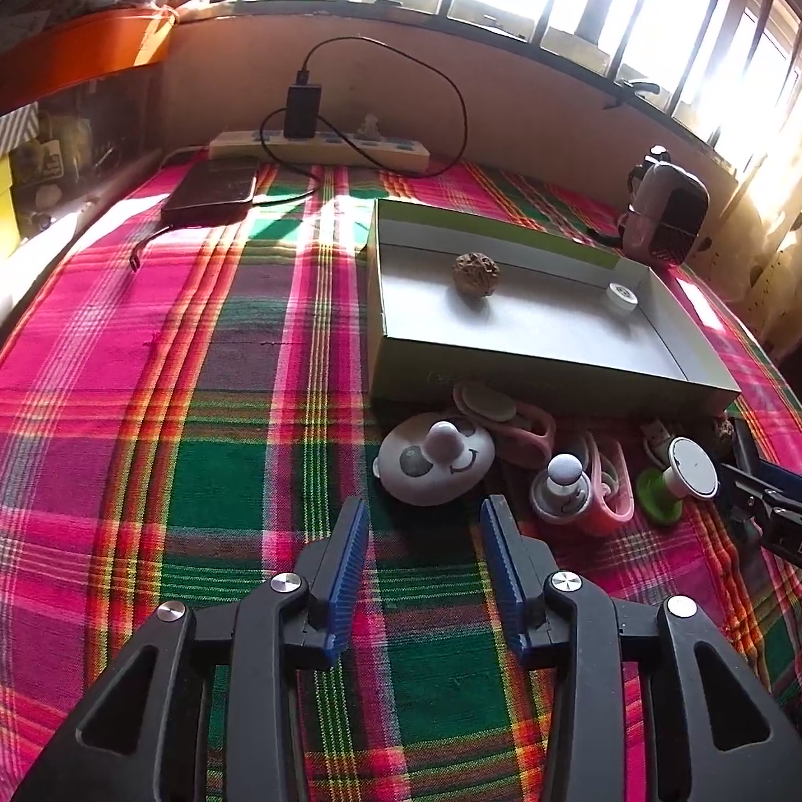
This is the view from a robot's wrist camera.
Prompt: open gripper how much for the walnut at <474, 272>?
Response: 2.8 centimetres

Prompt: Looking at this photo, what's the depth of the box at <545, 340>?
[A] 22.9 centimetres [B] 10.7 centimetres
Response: A

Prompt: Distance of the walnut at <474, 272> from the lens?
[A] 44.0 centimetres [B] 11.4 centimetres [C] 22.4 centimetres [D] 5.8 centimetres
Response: C

